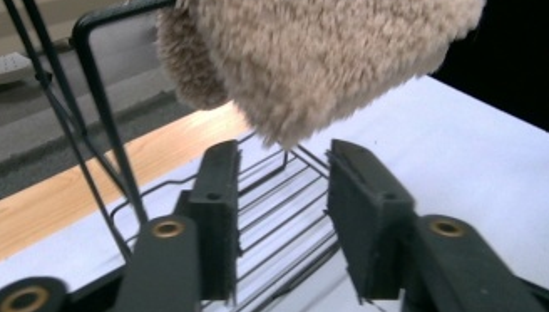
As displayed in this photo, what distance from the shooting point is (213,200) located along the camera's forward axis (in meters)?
0.077

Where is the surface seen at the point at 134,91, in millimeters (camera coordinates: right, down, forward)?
(-608, -280, 1531)

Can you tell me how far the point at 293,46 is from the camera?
4.18 inches

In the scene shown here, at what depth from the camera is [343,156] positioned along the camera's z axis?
9.7 cm

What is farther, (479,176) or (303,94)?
(479,176)

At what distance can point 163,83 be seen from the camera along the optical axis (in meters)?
1.594

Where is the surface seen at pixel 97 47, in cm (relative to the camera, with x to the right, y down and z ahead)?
(-90.2, -55.2, 177.6)

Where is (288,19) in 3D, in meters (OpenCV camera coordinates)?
(0.004, -0.040, 0.106)

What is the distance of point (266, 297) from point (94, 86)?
0.845ft

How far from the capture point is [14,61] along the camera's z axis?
56.44 inches

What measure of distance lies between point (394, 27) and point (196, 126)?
39.0 centimetres

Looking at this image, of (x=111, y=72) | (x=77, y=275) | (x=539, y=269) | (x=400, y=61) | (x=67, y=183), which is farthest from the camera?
(x=111, y=72)

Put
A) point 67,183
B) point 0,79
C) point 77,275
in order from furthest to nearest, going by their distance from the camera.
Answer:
point 0,79 → point 67,183 → point 77,275

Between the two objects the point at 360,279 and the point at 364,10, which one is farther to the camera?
the point at 364,10

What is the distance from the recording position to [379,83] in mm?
128

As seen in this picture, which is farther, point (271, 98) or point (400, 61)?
point (400, 61)

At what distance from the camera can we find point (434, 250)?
64 mm

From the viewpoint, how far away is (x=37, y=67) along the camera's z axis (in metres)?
0.178

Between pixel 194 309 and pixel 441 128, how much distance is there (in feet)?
1.671

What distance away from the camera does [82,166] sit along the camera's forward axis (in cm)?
23.1

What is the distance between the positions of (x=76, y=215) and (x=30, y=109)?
1316 millimetres

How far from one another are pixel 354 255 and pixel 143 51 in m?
1.906

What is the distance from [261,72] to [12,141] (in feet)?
4.969
